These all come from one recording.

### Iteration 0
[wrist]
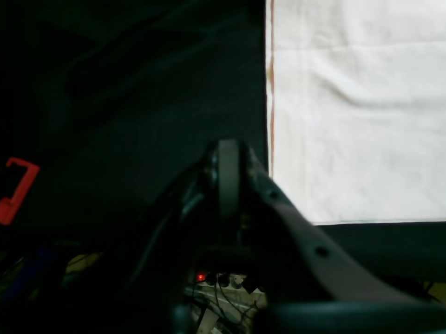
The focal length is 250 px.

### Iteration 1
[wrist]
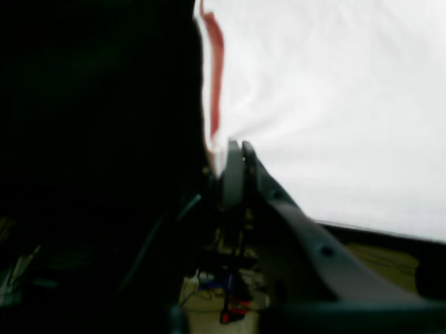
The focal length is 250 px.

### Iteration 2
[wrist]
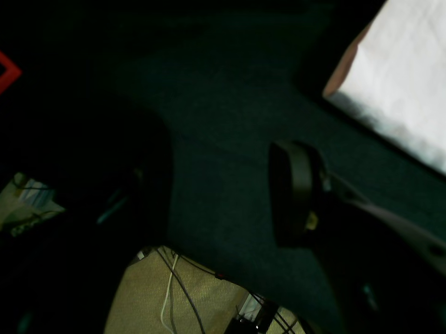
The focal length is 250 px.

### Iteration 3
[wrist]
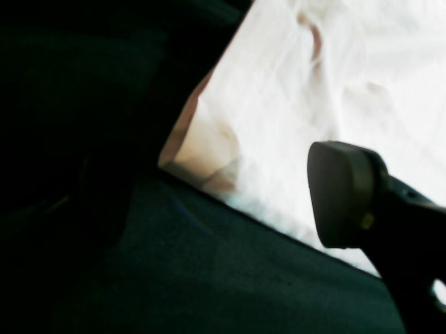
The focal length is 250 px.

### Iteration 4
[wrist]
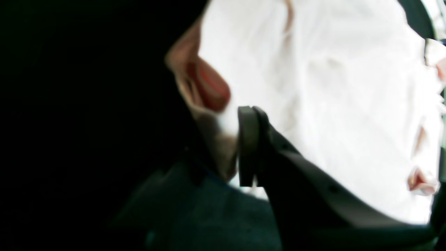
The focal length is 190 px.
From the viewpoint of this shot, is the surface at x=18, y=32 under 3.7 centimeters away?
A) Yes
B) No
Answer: B) No
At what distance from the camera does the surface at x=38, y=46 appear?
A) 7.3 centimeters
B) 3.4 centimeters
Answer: A) 7.3 centimeters
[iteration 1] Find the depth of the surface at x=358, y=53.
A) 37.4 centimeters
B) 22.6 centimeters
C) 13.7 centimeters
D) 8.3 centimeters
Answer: B) 22.6 centimeters
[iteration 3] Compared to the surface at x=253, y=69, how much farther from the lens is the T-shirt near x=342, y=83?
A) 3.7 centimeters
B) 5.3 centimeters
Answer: A) 3.7 centimeters
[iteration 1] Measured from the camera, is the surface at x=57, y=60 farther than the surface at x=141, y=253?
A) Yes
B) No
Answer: A) Yes
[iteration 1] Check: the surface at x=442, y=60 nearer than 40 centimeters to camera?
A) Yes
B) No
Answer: A) Yes
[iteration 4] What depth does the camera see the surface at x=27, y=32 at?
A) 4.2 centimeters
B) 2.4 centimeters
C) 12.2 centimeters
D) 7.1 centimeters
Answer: D) 7.1 centimeters
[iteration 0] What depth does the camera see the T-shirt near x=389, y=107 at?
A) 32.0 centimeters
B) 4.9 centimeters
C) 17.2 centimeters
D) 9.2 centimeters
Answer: C) 17.2 centimeters
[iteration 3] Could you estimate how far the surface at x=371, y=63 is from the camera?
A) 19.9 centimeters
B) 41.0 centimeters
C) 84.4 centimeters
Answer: A) 19.9 centimeters
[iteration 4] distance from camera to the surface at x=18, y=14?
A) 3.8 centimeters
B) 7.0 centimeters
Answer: B) 7.0 centimeters
